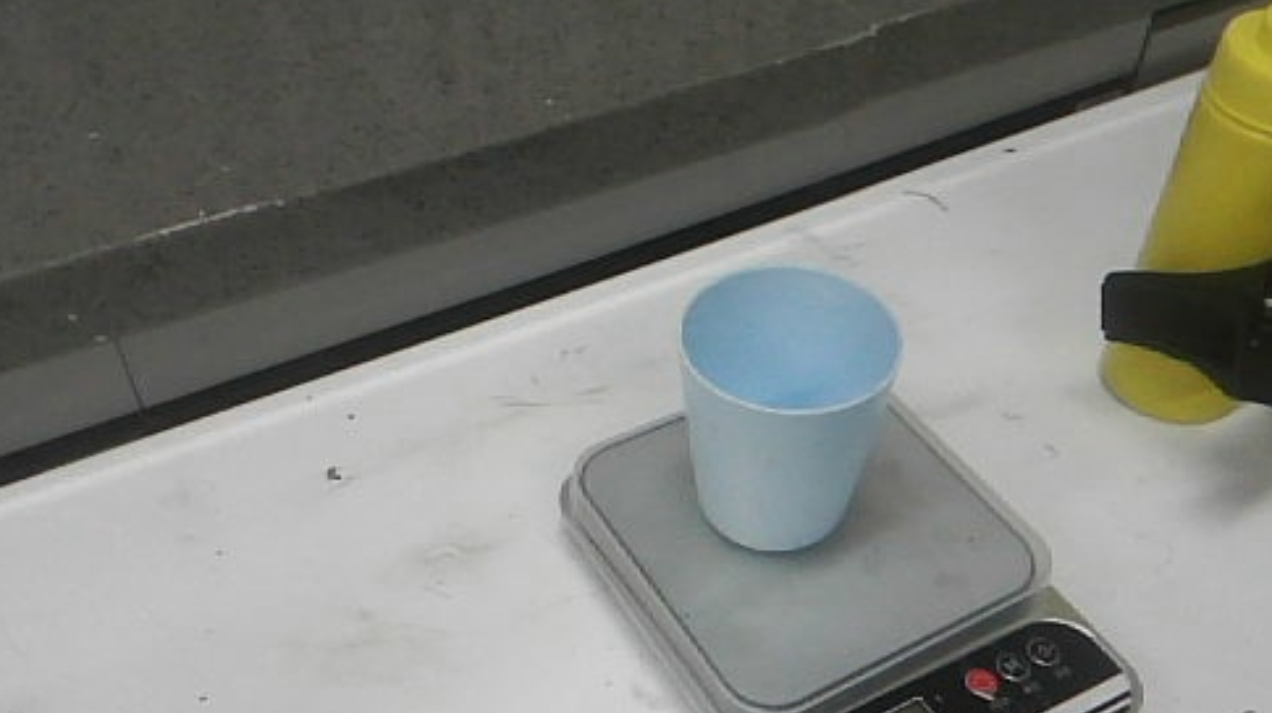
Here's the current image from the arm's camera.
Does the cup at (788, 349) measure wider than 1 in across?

yep

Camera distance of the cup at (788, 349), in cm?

Roughly 46.1 cm.

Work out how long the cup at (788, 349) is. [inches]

Around 3.9 in, longest side.

